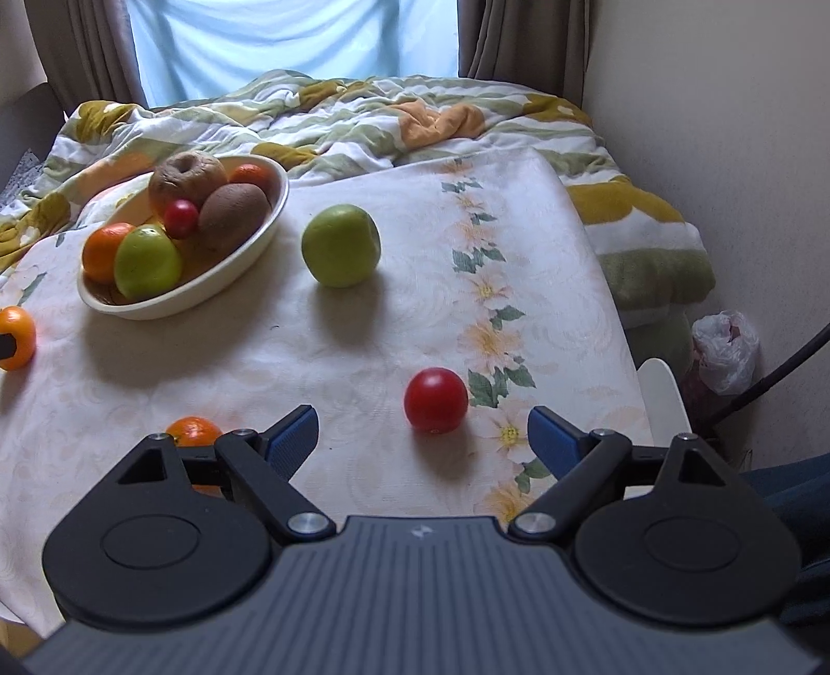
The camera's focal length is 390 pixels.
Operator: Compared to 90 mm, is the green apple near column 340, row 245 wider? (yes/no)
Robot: no
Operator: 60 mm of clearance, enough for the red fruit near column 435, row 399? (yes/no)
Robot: yes
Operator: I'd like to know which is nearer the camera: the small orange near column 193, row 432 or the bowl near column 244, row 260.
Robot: the small orange
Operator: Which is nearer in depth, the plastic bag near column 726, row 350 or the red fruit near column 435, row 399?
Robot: the red fruit
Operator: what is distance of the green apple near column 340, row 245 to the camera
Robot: ~215 mm
